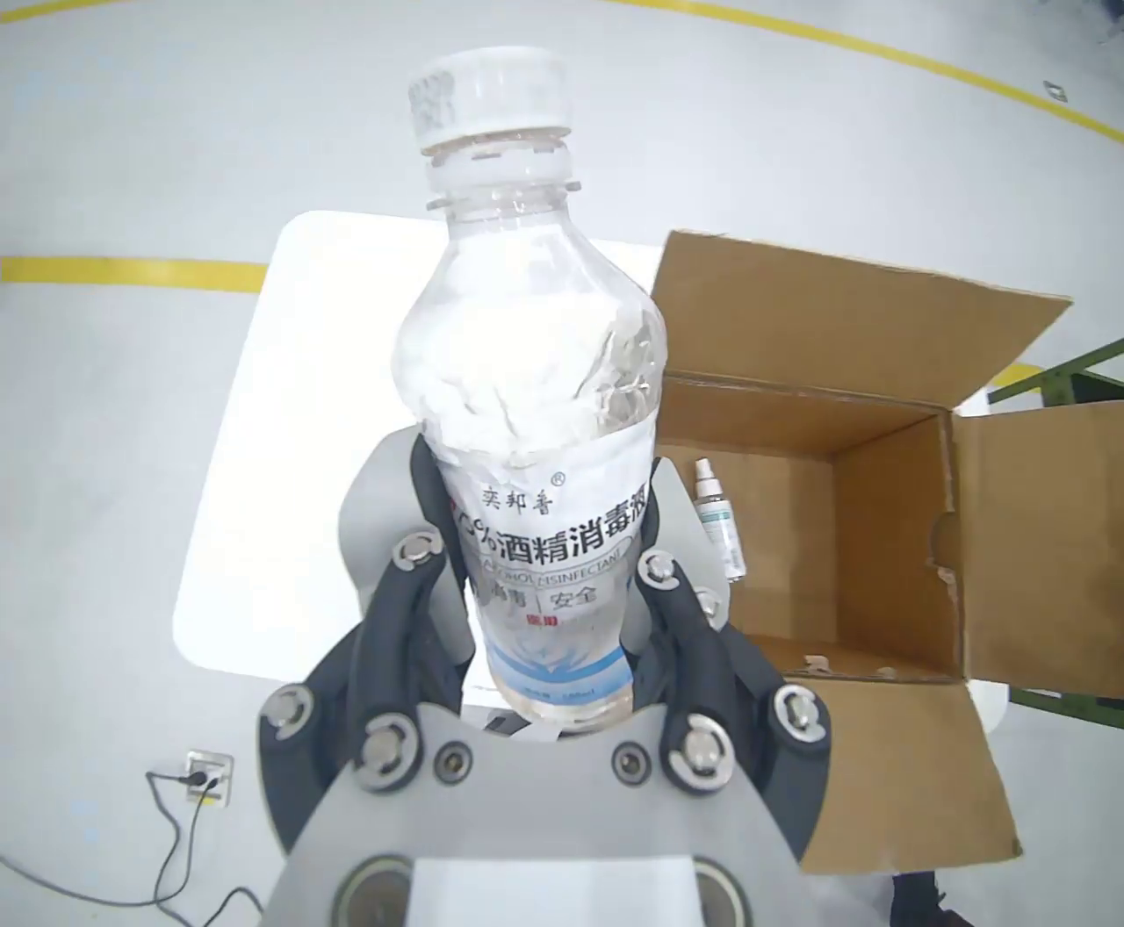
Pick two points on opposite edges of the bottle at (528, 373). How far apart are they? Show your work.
Physical span ≈ 17.5 cm
Edge pixels: (508, 700), (548, 52)
Apparent span = √((548 - 508)² + (700 - 52)²) = 649 px
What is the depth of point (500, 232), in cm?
8.1
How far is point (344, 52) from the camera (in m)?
1.401
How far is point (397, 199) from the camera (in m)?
1.278
